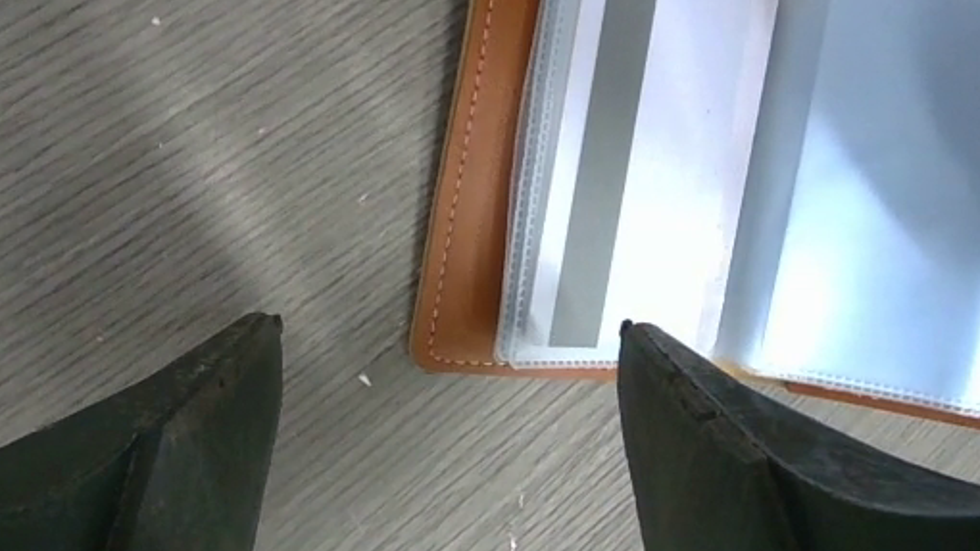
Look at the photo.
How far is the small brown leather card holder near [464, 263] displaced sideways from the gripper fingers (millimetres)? 3 mm right
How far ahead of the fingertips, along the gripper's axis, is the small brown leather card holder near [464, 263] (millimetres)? 21 mm
